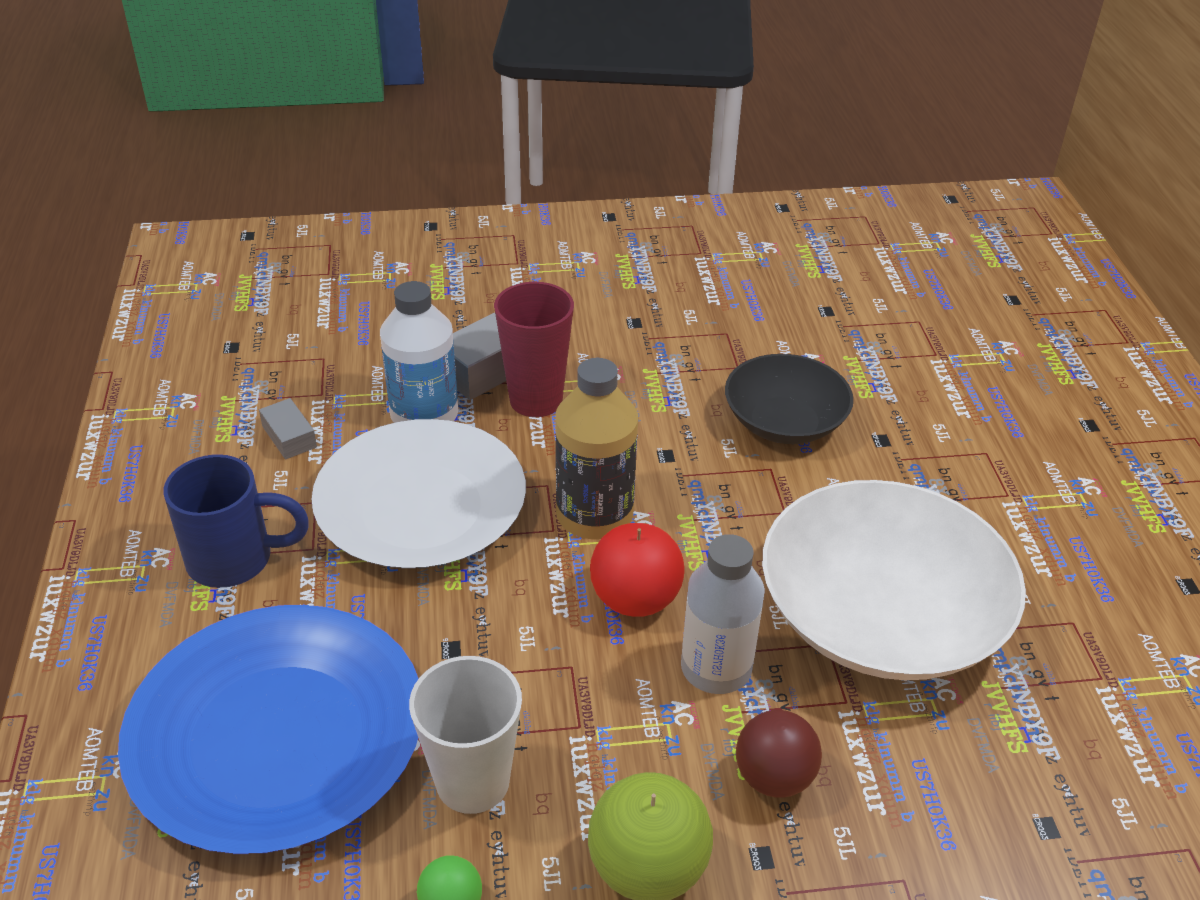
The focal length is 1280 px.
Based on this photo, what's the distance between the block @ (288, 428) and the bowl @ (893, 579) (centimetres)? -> 51.8 cm
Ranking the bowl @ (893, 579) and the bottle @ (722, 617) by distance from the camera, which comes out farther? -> the bowl
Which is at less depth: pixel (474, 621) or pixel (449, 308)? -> pixel (474, 621)
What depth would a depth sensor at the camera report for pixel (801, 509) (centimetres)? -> 99.5 cm
